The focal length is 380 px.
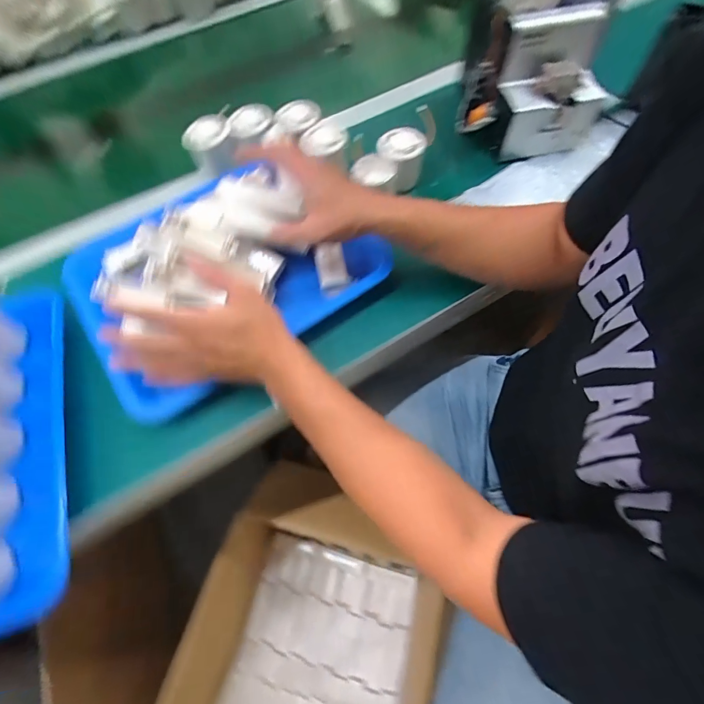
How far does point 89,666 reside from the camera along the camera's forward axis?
0.61m

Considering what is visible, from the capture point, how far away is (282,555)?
0.84 m

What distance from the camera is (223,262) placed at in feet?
1.36

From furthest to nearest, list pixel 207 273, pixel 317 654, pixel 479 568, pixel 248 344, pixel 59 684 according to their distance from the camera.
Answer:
pixel 317 654
pixel 59 684
pixel 207 273
pixel 248 344
pixel 479 568

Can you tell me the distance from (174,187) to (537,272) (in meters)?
0.51

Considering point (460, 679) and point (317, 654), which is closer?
point (460, 679)

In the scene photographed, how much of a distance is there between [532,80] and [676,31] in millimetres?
203

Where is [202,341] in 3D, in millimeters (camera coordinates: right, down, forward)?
(-134, -10, 343)

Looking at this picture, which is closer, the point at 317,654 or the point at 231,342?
the point at 231,342

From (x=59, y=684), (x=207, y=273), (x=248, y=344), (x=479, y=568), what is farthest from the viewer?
(x=59, y=684)

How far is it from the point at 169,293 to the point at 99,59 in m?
0.65

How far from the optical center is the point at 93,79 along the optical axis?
0.79 metres

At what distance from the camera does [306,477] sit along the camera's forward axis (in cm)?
71.7

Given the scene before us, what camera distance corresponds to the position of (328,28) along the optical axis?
699mm

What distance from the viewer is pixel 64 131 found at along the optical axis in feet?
3.43

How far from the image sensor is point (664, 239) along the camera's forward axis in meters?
0.23

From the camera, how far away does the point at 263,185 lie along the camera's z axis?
0.48 meters

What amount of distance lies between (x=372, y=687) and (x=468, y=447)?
552mm

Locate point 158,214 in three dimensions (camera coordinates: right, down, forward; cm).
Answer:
(-24.5, -17.4, 48.7)

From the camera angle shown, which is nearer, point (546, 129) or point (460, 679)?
point (460, 679)

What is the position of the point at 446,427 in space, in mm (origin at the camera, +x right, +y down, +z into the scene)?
(138, 110, 558)

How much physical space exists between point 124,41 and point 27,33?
180 millimetres

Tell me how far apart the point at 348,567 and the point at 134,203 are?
769 millimetres
